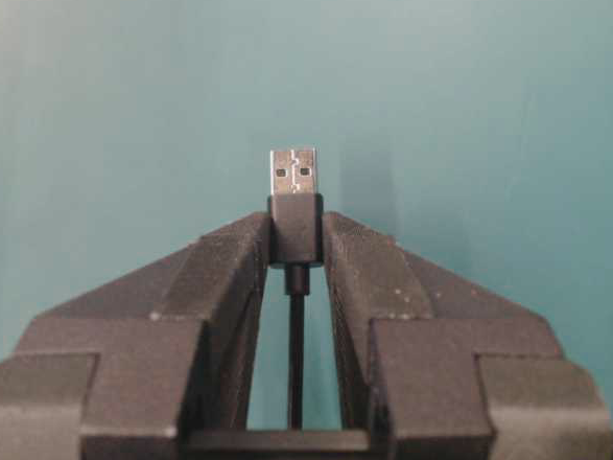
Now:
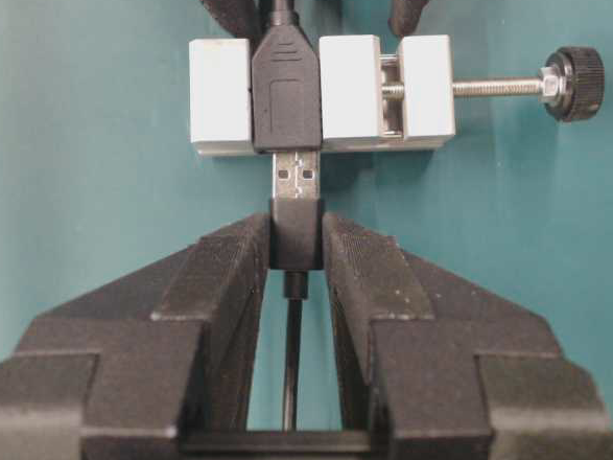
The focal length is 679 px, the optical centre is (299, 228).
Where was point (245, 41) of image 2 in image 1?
out of view
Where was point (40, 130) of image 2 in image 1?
out of view
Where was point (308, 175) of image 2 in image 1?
moved
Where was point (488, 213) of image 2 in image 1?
out of view
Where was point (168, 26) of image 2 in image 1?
out of view
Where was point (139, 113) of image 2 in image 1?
out of view
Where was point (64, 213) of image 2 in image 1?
out of view
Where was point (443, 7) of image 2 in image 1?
out of view
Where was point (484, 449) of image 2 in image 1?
on the gripper
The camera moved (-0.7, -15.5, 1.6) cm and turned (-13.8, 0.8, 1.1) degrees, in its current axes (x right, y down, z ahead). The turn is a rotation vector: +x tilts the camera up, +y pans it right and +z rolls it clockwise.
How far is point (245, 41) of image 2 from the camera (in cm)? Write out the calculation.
Match in image 1: out of view, so can't triangulate
Estimated depth: about 18.4 cm
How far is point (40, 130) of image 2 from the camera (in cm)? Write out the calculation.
Match in image 1: out of view, so can't triangulate
Estimated depth: about 20.0 cm
